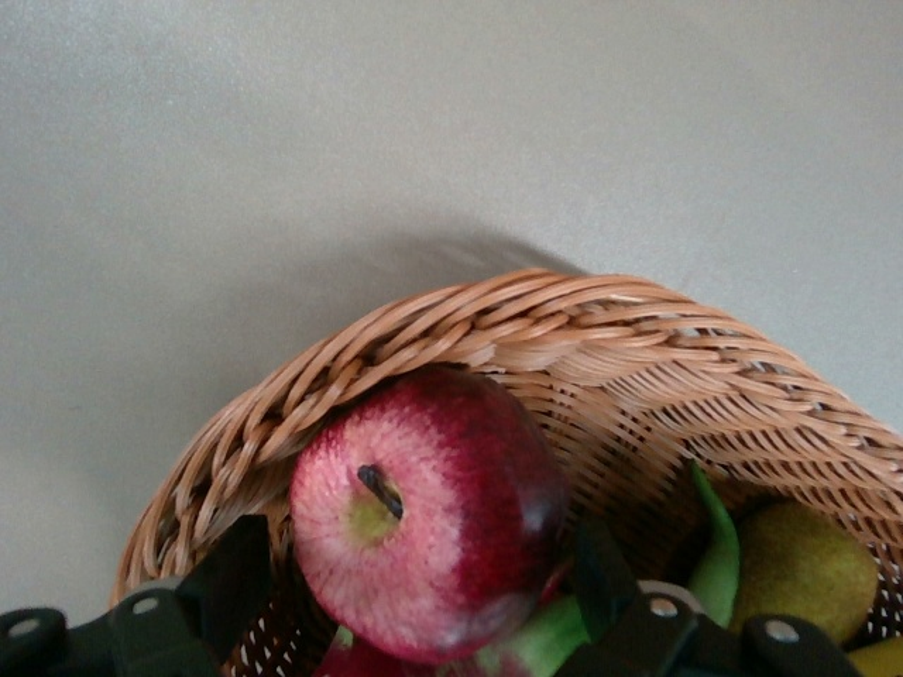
<question>Figure out the distance from the fingertips to the dark red apple.
Options: 1.9 inches | 0.6 inches | 1.3 inches | 0.9 inches</question>
<answer>1.9 inches</answer>
<question>Estimate how much forward motion is left before the fingertips come level with the olive-green fruit.
Options: 2.4 inches | 1.2 inches | 4.7 inches | 0.6 inches</question>
<answer>1.2 inches</answer>
<question>Need the vertical delta between the gripper's pointing axis and the olive-green fruit in tool coordinates.
Options: 0.8 inches down | 0.8 inches up</question>
<answer>0.8 inches down</answer>
<question>Sideways and up-down adjustment to point the claw at the woven basket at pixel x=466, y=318?
Options: 0.5 inches right and 2.8 inches down | 0.5 inches right and 2.8 inches up</question>
<answer>0.5 inches right and 2.8 inches up</answer>
